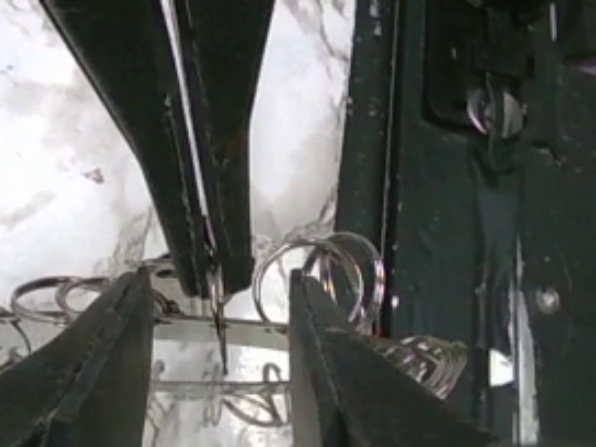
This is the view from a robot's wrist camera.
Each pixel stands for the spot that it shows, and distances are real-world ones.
The estimated distance from the spot at pixel (x=562, y=16) to the spot at pixel (x=388, y=33) is 11.0cm.
The spot at pixel (x=511, y=108) and the spot at pixel (x=553, y=421) sit about 15.5cm from each other.
Straight-line distance, the spot at pixel (x=566, y=7) to the spot at pixel (x=95, y=281): 31.2cm.
Of the spot at pixel (x=388, y=33) and the spot at pixel (x=95, y=281), nearest the camera position is the spot at pixel (x=95, y=281).
The spot at pixel (x=566, y=7) lies at roughly 48.9cm from the camera.
